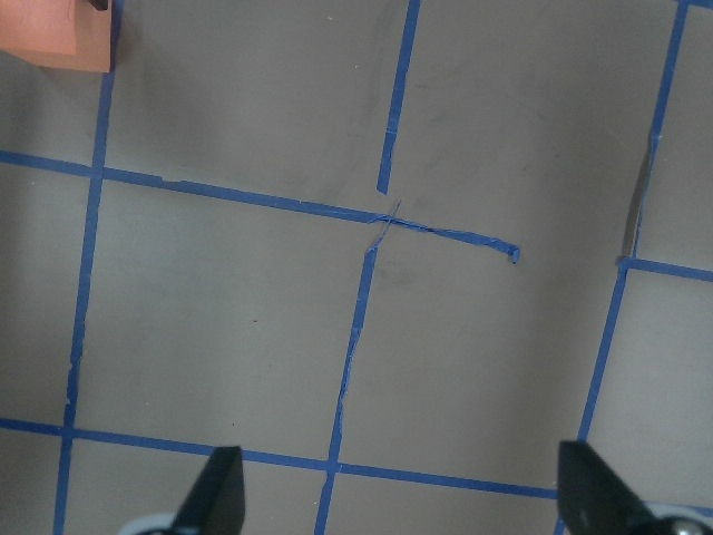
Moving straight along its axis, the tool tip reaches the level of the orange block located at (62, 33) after 230mm.
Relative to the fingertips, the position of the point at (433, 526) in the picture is lower.
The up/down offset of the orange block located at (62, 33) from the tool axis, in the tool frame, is 204mm up.
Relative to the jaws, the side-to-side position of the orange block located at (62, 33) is 227mm left.
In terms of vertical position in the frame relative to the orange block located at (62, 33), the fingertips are further down.
